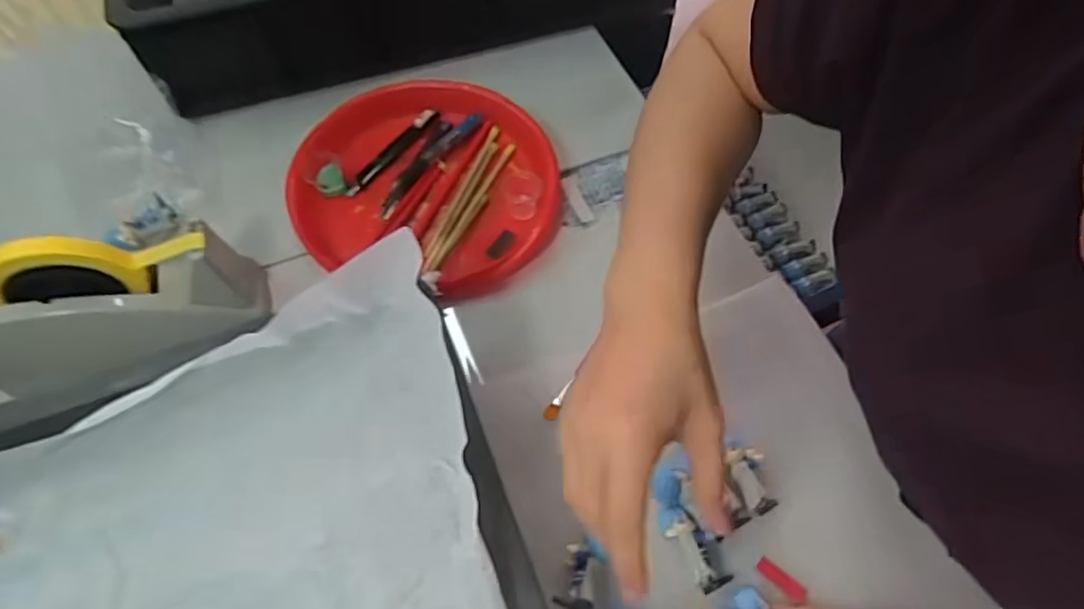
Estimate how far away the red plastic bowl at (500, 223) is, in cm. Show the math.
Edges: (284, 193), (563, 193)
Physical size ≈ 27.4 cm
Apparent size = 563 − 284 = 279 px
Focal length ≈ 620 px
Distance = focal length × physical size ÷ apparent size = 620 × 27.4 ÷ 279 = 60.9 cm
